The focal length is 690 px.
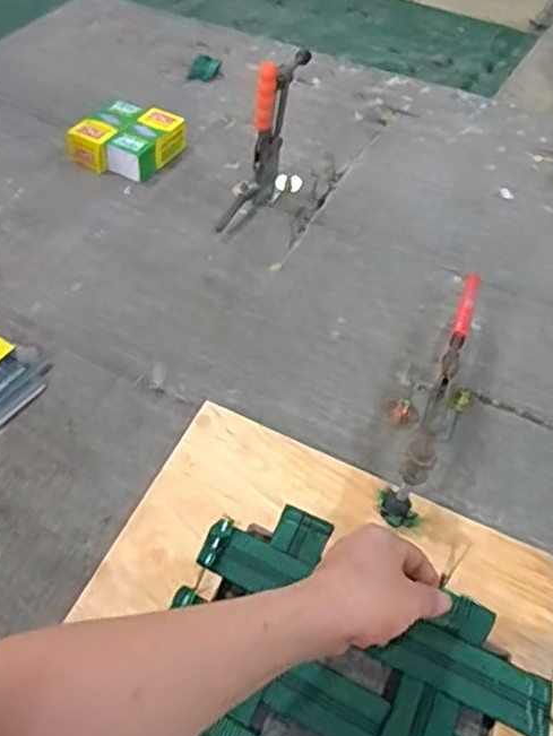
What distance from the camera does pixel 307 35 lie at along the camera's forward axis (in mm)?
2502

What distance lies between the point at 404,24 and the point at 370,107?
1.69 meters

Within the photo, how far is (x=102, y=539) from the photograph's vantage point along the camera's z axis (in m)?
0.65

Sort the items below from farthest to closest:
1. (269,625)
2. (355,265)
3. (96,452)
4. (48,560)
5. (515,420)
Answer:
(355,265) > (515,420) > (96,452) > (48,560) > (269,625)

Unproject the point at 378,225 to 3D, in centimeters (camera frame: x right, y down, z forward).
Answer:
(14.2, -20.2, 96.7)

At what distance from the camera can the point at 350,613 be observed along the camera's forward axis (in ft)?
1.64

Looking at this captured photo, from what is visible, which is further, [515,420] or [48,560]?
[515,420]

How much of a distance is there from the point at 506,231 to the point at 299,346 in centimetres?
38.1

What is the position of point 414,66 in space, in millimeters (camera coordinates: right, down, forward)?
(494, -1083, 2402)

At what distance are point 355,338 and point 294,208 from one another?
0.819 ft

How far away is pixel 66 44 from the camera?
1246 mm

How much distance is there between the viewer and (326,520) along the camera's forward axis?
66.5 centimetres

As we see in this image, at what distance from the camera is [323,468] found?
70.4 cm

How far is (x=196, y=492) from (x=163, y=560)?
0.07 m

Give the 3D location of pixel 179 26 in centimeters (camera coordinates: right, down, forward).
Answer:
(-19.9, -70.2, 134.0)

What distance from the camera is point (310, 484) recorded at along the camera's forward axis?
688mm

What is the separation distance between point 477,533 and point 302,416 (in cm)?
20.2

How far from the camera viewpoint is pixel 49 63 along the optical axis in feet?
3.94

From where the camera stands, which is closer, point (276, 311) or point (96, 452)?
point (96, 452)

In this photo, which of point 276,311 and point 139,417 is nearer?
point 139,417

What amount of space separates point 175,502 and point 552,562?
34.0cm

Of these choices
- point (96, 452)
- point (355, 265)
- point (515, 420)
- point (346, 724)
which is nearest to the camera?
point (346, 724)

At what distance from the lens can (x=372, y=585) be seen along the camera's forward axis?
1.694ft
